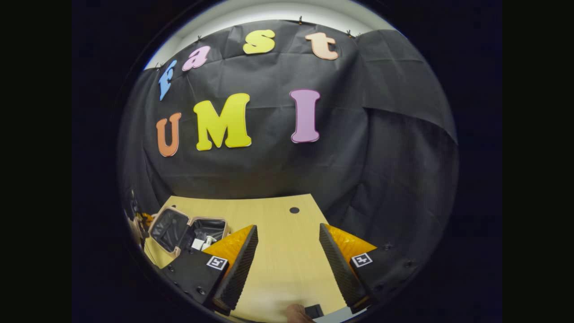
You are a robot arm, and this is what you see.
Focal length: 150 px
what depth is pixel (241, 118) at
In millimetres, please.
664 mm.

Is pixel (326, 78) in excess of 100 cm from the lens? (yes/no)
No.

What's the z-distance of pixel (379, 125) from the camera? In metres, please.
0.719 m.

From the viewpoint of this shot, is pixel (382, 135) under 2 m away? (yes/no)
Yes.

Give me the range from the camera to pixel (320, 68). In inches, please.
23.3 in.

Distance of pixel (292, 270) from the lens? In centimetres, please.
42.5 cm.

